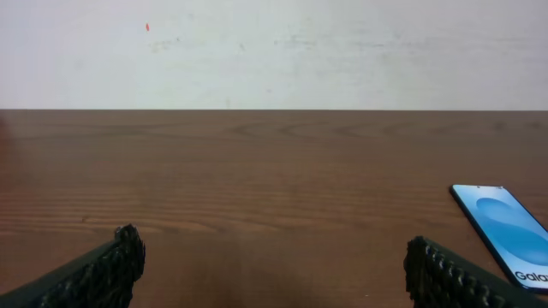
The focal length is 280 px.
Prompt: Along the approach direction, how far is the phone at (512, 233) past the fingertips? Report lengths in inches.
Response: about 6.6 inches

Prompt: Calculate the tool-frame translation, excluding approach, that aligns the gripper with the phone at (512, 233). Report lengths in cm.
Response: right by 26.5 centimetres / down by 14.4 centimetres

